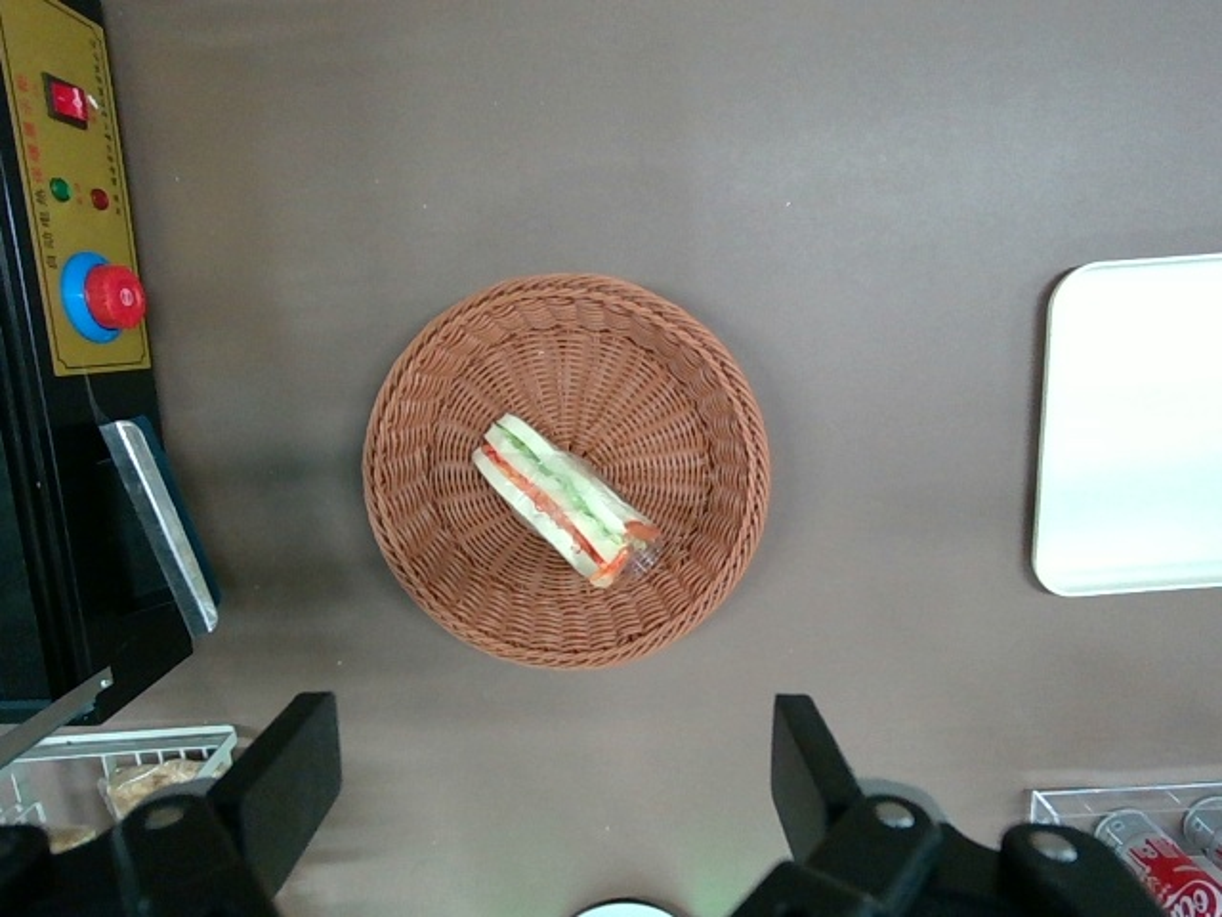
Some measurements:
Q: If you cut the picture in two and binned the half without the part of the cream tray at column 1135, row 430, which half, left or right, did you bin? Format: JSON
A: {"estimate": "left"}
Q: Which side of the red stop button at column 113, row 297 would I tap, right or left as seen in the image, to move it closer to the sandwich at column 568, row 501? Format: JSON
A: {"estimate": "left"}
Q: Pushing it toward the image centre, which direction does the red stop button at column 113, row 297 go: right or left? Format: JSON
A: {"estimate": "right"}
